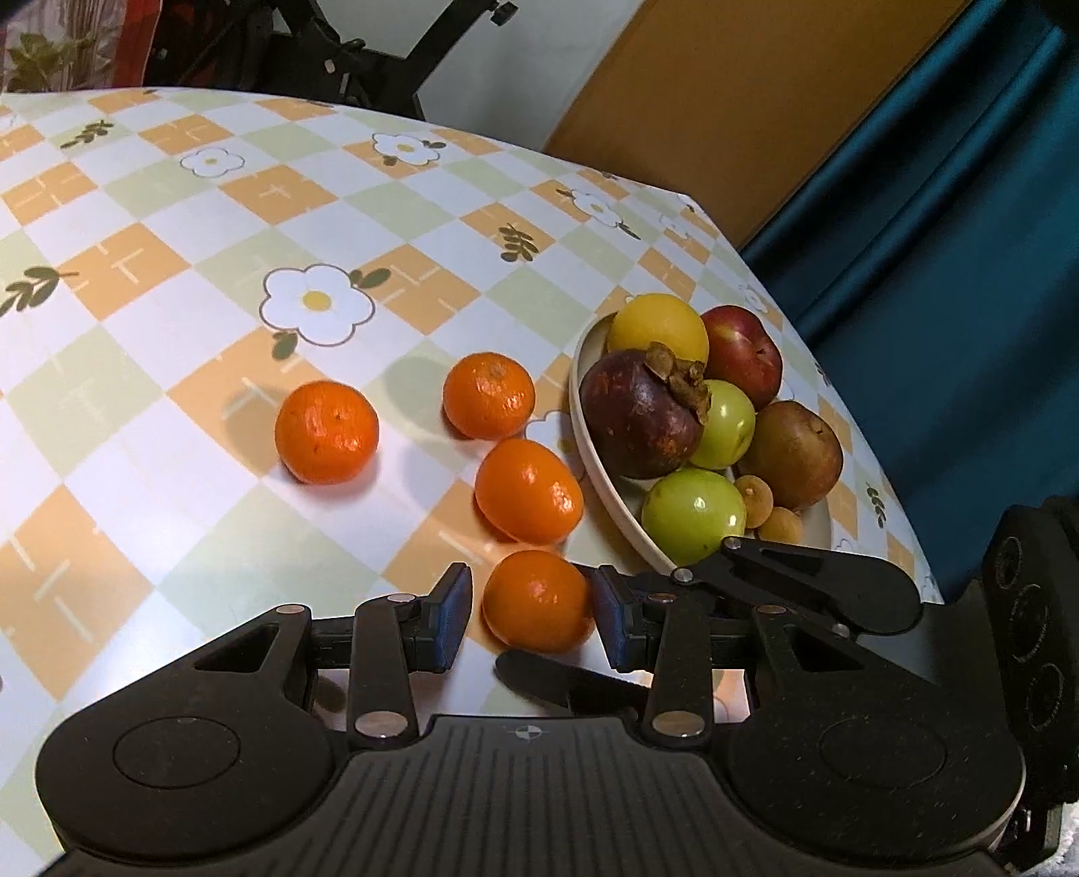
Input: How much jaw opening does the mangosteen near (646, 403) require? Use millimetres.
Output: 53 millimetres
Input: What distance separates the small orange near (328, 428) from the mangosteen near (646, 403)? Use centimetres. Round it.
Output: 12 centimetres
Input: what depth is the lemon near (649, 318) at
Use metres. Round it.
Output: 0.24 metres
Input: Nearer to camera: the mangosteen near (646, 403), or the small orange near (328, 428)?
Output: the small orange
